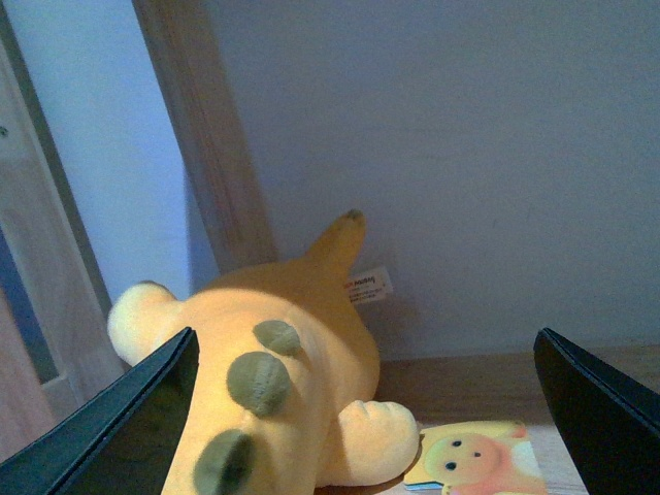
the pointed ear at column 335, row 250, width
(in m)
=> 0.032 m
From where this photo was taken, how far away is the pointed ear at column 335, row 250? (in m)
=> 0.319 m
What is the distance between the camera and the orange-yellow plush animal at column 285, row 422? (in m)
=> 0.158 m
